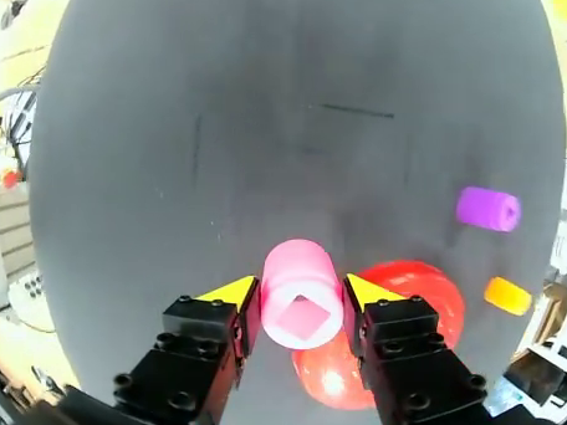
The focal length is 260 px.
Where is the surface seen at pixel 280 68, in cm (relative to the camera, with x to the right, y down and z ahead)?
(-0.4, -10.1, 16.6)

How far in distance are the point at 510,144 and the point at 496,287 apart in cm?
16.3

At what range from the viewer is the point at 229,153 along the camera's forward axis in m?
0.176

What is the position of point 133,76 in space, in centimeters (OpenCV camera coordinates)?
(-11.8, -9.9, 15.7)

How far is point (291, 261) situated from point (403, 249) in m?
0.126

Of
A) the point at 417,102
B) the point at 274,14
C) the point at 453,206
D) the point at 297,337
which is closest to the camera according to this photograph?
the point at 297,337

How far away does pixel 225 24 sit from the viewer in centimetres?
15.5

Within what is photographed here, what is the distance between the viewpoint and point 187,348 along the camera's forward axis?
69mm

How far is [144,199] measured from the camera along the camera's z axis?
6.98 inches

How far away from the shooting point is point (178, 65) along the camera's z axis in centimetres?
15.9

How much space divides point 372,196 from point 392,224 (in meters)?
0.029

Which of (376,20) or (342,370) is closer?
(376,20)

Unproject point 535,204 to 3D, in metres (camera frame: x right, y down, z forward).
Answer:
(0.303, 0.001, 0.209)

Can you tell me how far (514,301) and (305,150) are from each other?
0.893 feet

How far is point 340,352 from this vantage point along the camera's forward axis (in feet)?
0.611

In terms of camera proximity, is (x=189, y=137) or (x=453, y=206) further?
(x=453, y=206)

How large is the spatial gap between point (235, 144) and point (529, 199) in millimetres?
322

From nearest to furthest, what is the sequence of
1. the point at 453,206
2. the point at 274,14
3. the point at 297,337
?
the point at 297,337 → the point at 274,14 → the point at 453,206

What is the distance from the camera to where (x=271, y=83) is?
0.550 ft

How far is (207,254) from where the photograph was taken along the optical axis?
0.189m

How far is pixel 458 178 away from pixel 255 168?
0.173 metres

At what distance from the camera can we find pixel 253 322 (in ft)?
0.324
